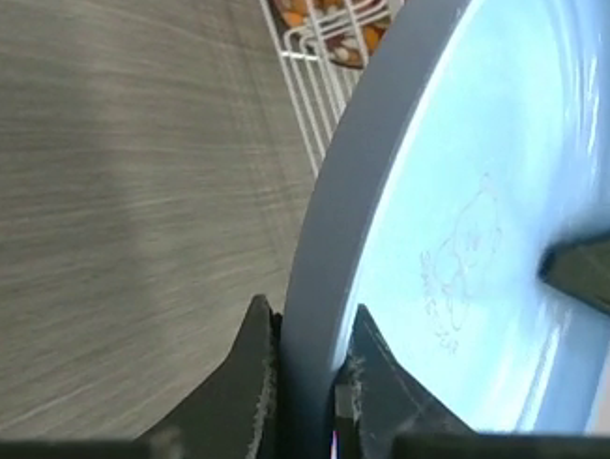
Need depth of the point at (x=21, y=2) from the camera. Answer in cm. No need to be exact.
30 cm.
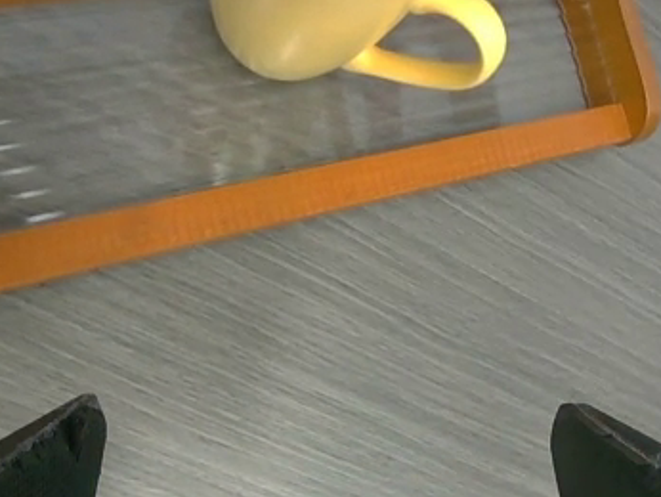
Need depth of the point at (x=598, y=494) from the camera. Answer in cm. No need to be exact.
12 cm.
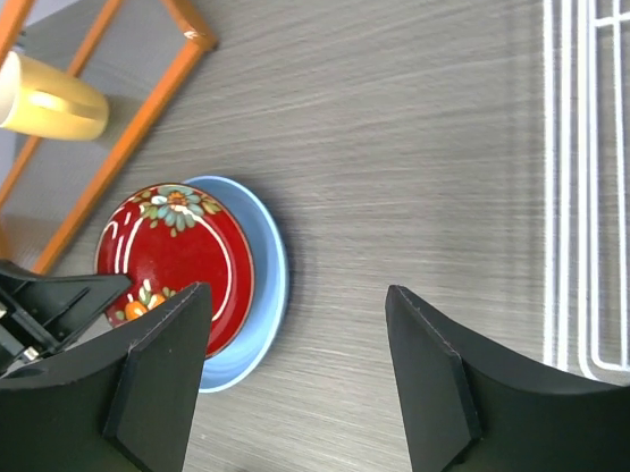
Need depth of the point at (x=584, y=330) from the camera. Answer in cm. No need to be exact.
27 cm.
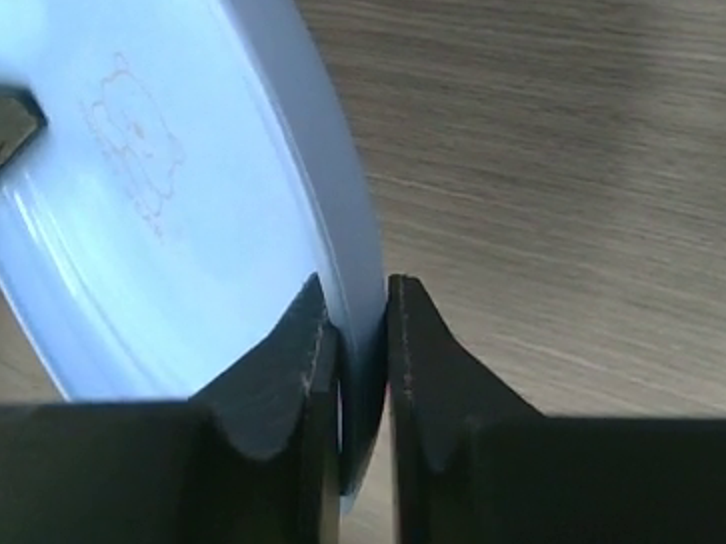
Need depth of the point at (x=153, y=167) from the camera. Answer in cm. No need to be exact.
18 cm.
